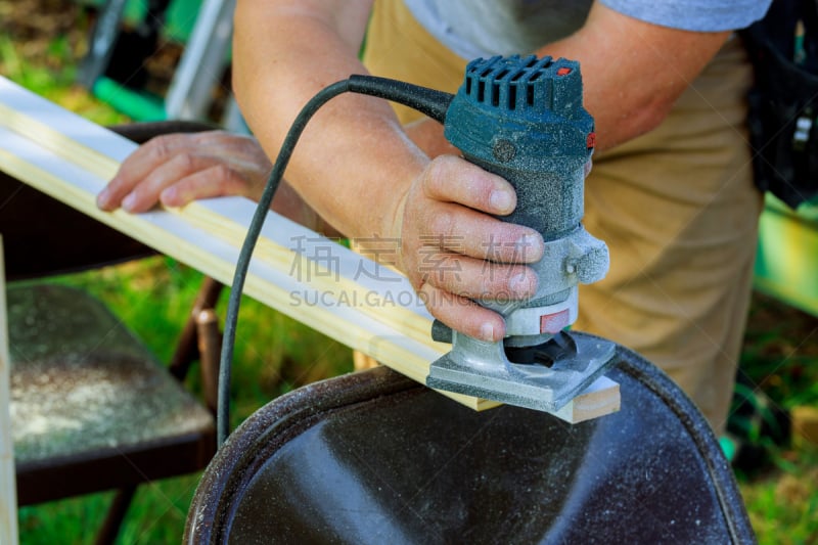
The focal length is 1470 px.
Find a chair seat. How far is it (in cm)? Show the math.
Location: (93, 401)
Edges: (7, 292), (158, 477)
Apparent size = √((158 − 7)² + (477 − 292)²) = 239 px
Actual size ≈ 22.0 cm
Distance = focal length × actual size / apparent size = 1470 × 22.0 / 239 = 135.3 cm
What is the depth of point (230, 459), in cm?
91.6
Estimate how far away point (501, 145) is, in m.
0.873
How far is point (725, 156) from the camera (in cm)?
136.7
